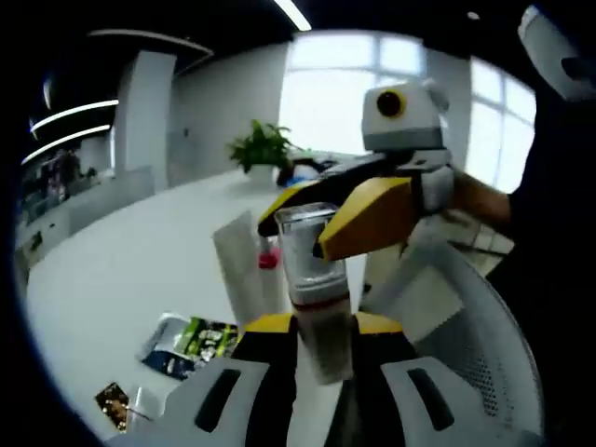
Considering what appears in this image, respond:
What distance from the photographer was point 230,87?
1972 mm

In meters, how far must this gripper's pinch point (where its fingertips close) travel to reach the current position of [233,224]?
0.08

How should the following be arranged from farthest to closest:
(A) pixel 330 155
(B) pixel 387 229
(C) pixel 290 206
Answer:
(A) pixel 330 155, (C) pixel 290 206, (B) pixel 387 229

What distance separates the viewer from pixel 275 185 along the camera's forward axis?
3.491 ft

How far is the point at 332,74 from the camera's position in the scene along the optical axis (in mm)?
1793

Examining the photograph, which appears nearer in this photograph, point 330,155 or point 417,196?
point 417,196

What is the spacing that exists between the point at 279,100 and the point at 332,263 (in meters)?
2.53

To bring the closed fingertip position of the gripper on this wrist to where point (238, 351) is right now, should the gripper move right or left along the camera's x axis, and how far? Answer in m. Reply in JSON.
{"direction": "left", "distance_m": 0.030}

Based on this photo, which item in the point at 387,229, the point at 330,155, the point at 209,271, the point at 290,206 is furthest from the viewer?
the point at 330,155

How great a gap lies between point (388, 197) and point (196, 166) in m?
3.17

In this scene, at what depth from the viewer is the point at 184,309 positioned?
25.7cm

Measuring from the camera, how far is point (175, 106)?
2.10 m

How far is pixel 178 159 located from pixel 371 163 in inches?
134.08

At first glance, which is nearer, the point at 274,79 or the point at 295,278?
the point at 295,278

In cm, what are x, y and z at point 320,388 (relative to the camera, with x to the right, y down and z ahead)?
(0.4, 18.8, 17.8)

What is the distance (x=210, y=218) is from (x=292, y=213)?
2.042 feet

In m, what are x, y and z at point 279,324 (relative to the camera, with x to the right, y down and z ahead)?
(-0.019, 0.048, 0.090)

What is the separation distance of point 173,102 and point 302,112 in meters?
2.27

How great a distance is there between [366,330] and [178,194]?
1124 millimetres

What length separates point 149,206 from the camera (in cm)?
68.0

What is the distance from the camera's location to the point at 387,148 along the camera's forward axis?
152 mm

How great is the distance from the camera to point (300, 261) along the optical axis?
0.08 metres

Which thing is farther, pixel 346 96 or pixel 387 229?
pixel 346 96

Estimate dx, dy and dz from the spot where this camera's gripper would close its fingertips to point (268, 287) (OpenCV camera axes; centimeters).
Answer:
(-5.1, 1.3, 8.2)

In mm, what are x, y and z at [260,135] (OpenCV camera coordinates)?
(-296, -487, 914)

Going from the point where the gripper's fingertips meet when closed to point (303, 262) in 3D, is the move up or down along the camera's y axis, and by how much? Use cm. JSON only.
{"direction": "up", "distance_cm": 3.6}

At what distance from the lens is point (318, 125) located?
81.92 inches
